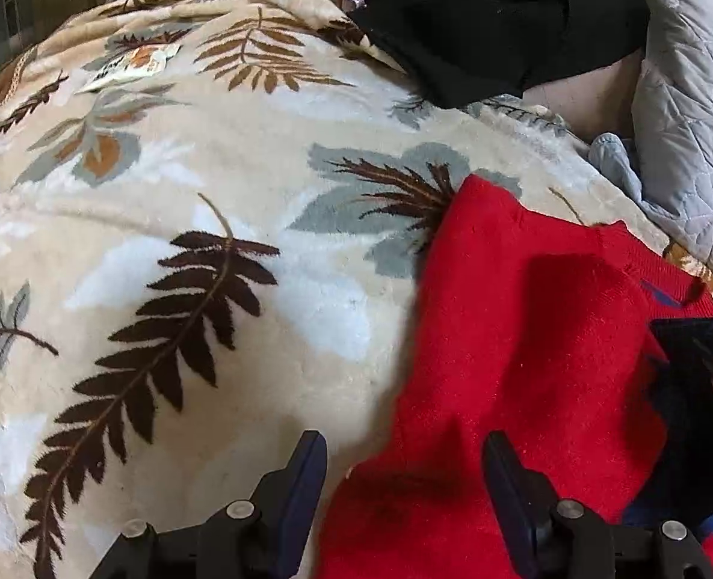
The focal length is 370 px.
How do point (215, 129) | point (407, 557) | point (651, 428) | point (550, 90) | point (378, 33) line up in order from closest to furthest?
1. point (407, 557)
2. point (651, 428)
3. point (215, 129)
4. point (378, 33)
5. point (550, 90)

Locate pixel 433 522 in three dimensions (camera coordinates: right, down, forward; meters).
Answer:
(0.027, 0.085, 0.114)

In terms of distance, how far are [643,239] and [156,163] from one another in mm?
397

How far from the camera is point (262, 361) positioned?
15.4 cm

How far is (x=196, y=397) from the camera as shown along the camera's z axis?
141 millimetres

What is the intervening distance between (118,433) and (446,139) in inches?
11.34

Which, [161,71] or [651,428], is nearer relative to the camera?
[651,428]

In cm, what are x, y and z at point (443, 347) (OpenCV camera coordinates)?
(3.7, 2.5, 15.3)

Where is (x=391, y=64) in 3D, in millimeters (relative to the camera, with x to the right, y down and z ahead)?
(27, -226, 318)

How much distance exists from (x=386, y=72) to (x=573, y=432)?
36.1 centimetres

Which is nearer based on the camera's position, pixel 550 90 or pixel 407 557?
pixel 407 557

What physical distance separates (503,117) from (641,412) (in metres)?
0.28

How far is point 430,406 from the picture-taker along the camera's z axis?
0.14 m

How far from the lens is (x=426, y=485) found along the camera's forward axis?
0.395 ft

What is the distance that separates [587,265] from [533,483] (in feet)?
0.38

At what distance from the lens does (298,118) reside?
25.6 centimetres

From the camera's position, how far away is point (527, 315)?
16.0cm

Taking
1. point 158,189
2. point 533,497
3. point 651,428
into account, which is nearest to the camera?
point 533,497

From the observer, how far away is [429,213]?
21.9 cm

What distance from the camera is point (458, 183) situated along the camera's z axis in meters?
0.24

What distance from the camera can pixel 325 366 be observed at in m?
0.16

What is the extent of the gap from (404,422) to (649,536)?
97 mm
